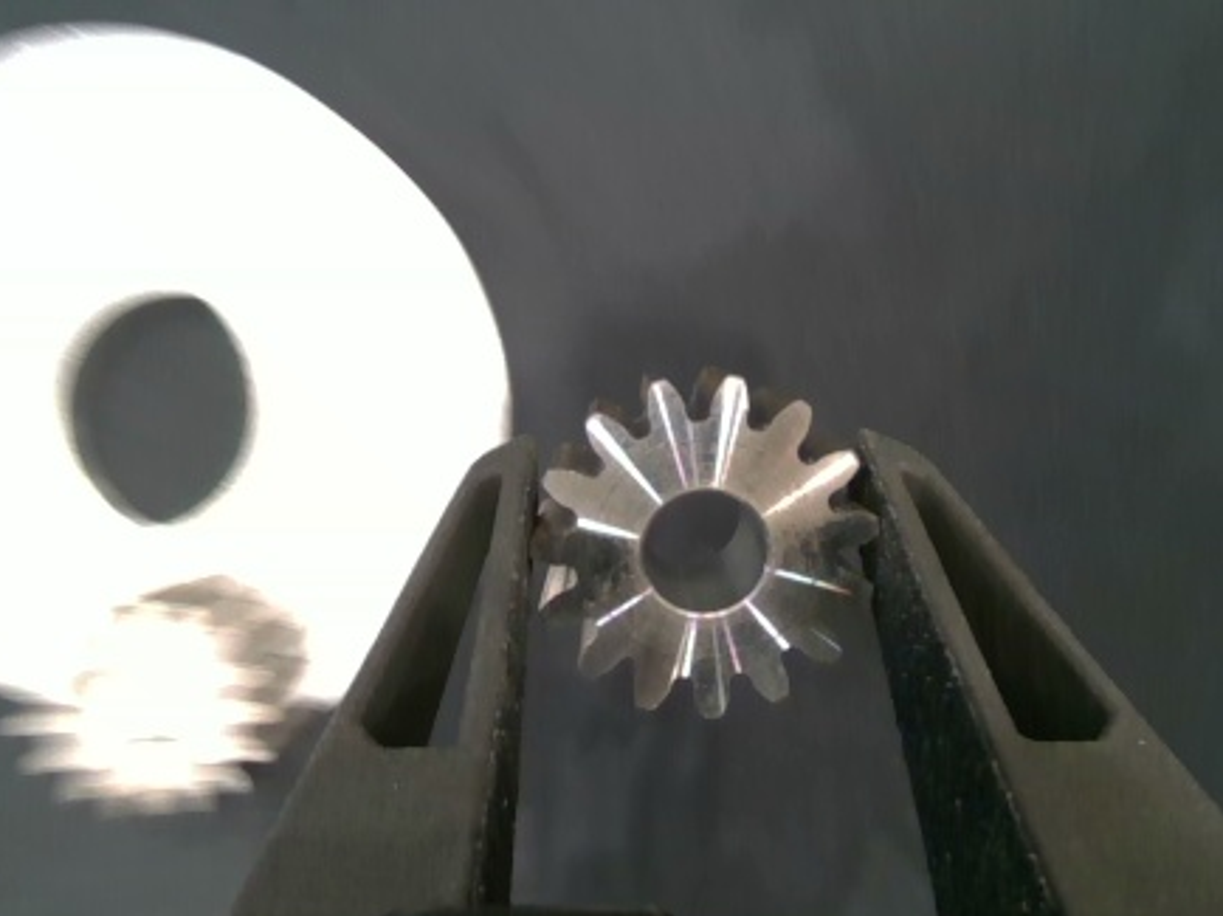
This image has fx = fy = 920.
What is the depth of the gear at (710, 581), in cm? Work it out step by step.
True span ≈ 4.0 cm
Opposite edges: (710, 384), (710, 717)
Span in pixels = 717 - 384 = 333 px
Distance from the camera = focal length · true span / span in pixels = 920 · 4.0 / 333 = 11.1 cm
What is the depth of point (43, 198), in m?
0.178
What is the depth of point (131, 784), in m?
0.168
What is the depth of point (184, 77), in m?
0.173
